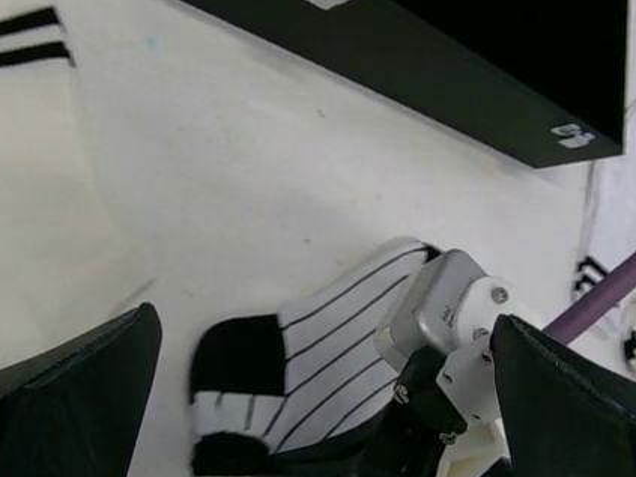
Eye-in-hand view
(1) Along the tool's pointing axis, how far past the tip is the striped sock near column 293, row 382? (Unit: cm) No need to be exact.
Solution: about 7 cm
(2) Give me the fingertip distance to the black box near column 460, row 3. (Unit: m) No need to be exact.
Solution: about 0.31 m
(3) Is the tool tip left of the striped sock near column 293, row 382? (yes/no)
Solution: no
